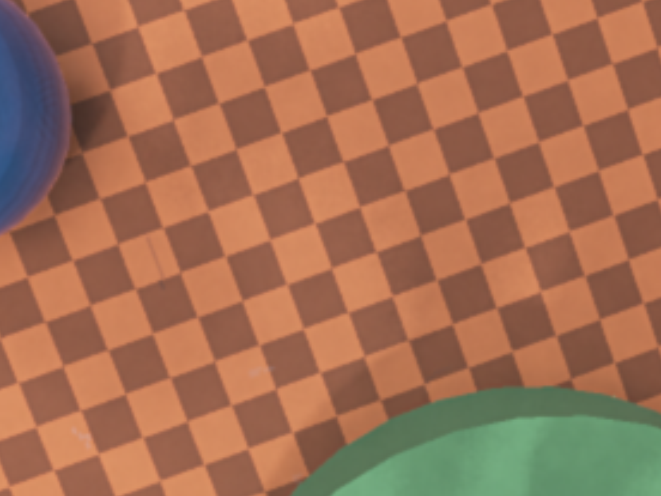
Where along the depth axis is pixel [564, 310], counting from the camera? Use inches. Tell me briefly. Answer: 6.1 inches, roughly.
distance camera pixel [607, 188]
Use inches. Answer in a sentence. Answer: It's roughly 6.1 inches from the lens.
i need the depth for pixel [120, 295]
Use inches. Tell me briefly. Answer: About 6.2 inches.
